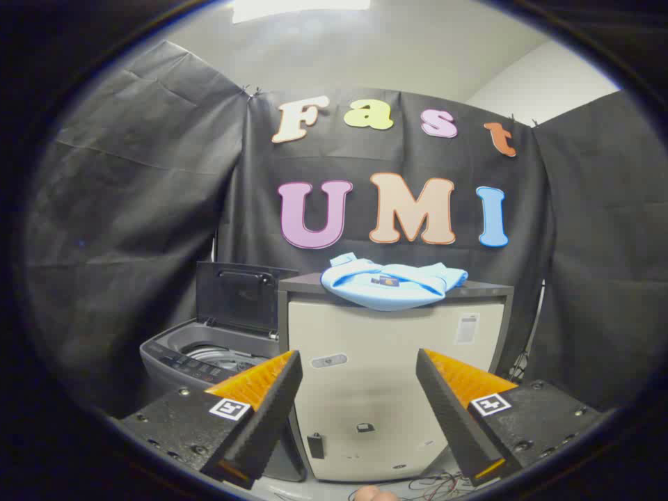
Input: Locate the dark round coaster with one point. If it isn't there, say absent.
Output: absent
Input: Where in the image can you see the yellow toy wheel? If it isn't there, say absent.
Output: absent
